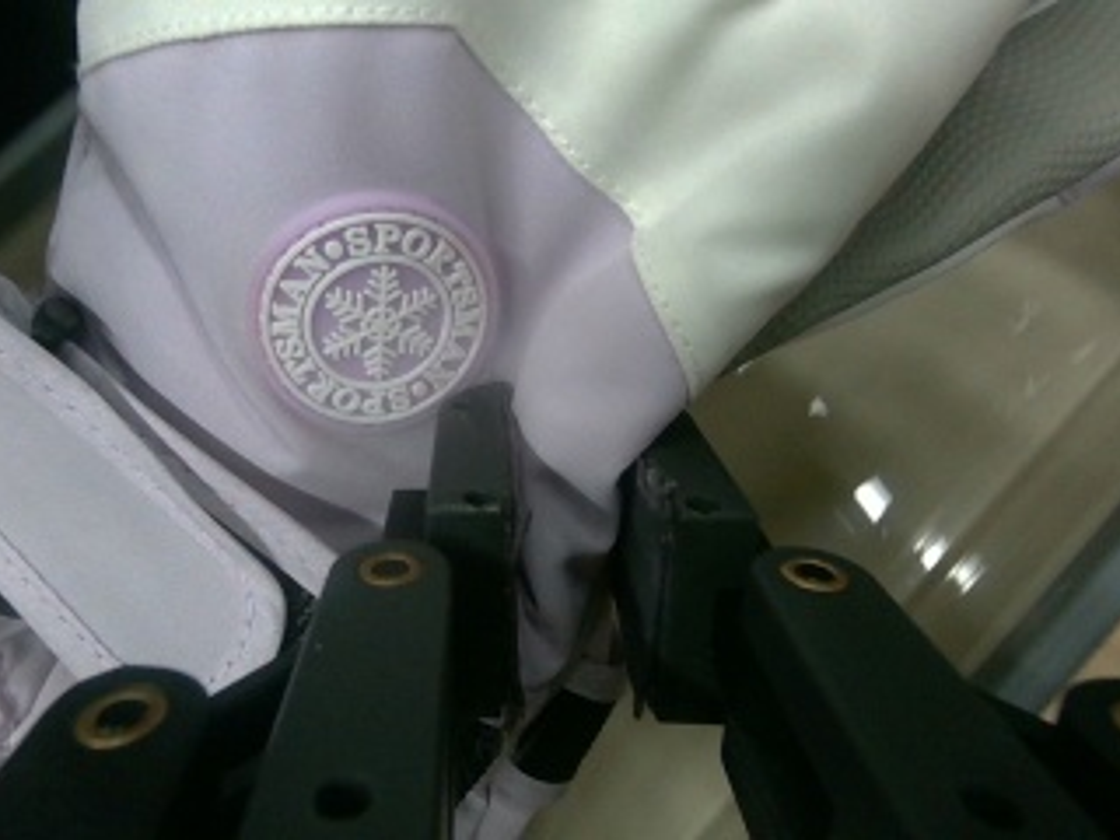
Q: Ignore everything else; how wide is the round snowflake badge? Measure in inches. Number only.
A: 1.0
Q: For this image, determine the depth of the round snowflake badge. Measure in inches. Number only.
A: 3.4
